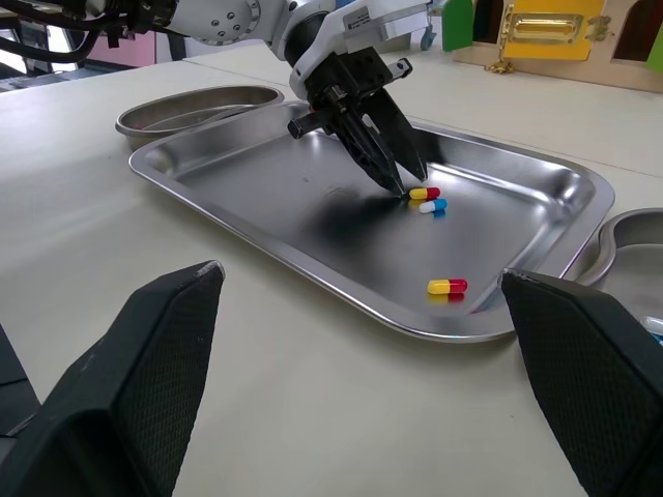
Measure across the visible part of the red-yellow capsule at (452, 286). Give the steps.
Actual size ~ 2.1 cm
Endpoints: (428, 288), (467, 285)
Size in the image = sqrt((467 - 428)**2 + (288 - 285)**2) = 39 px
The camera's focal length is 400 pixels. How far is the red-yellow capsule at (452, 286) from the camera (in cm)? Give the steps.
Distance from the camera = focal length * actual size / size in the image = 400 * 2.1 / 39 = 21.5 cm
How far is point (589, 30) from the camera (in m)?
0.51
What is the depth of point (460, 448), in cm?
14.5
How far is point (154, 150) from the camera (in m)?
0.33
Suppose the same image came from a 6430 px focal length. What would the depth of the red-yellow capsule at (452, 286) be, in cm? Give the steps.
Distance from the camera = focal length * actual size / size in the image = 6430 * 2.1 / 39 = 346.2 cm
